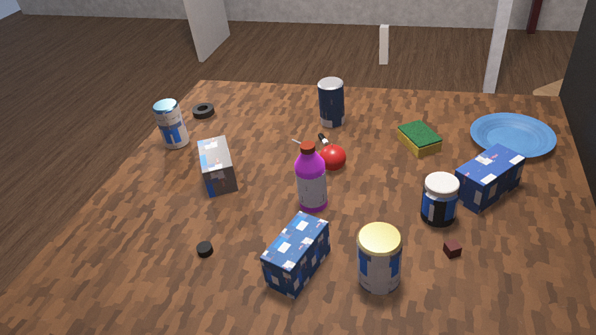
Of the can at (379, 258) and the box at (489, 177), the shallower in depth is the can.
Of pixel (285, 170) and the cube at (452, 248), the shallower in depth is the cube at (452, 248).
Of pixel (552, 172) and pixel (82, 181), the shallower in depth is pixel (552, 172).
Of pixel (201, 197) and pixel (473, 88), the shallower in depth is pixel (201, 197).
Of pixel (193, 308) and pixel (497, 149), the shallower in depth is pixel (193, 308).
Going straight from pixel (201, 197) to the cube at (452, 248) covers 21.5 inches.
